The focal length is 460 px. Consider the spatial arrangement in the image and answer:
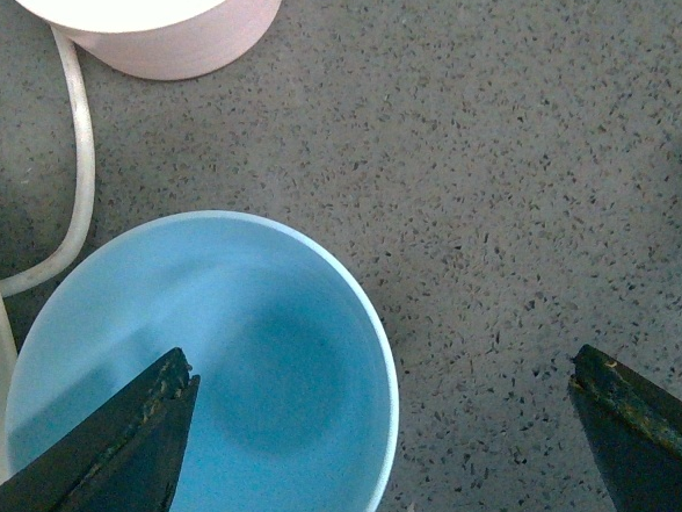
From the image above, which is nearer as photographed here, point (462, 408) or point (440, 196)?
point (462, 408)

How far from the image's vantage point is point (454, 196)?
0.609 ft

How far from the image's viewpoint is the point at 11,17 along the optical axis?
0.216 metres

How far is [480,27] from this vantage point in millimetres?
206

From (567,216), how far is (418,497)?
0.118m

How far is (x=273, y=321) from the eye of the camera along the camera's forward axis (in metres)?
0.171

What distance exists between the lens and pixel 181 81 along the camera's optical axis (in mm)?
204

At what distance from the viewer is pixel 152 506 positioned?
0.083 metres

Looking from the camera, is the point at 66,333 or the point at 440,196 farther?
the point at 440,196

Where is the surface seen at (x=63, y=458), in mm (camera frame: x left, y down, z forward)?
(41, 30, 67)

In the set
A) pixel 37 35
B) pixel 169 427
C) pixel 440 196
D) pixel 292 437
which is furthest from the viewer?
pixel 37 35

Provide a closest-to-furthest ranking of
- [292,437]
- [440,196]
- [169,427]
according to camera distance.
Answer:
[169,427] → [292,437] → [440,196]

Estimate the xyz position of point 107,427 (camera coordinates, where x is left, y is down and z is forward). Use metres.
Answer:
(0.037, 0.028, 0.073)

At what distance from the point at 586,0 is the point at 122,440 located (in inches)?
9.59

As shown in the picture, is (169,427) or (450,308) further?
(450,308)

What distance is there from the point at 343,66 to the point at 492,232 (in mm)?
96

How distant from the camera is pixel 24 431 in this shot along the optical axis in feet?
0.305

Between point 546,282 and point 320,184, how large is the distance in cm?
9.5

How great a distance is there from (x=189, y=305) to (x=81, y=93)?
119 millimetres

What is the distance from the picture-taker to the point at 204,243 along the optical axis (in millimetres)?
113

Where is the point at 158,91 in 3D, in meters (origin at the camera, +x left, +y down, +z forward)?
(0.081, -0.073, 0.204)

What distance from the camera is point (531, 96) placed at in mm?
195

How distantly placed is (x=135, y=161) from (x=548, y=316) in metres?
0.177
